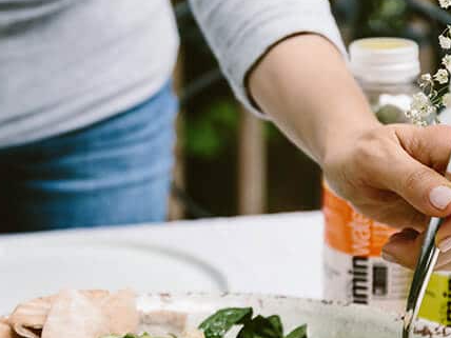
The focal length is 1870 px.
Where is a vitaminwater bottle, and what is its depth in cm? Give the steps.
Pixel: (347, 223)
Endpoints: (355, 302), (388, 36)
Apparent span = √((388 − 355)² + (302 − 36)²) = 268 px
Real span ≈ 18.1 cm
Depth = focal length × real span / apparent span = 1870 × 18.1 / 268 = 126.3 cm
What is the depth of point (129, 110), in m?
1.707
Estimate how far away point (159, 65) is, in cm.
174.2
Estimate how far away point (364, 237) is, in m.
1.238
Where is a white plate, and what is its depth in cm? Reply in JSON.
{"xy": [87, 267], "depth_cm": 144.9}
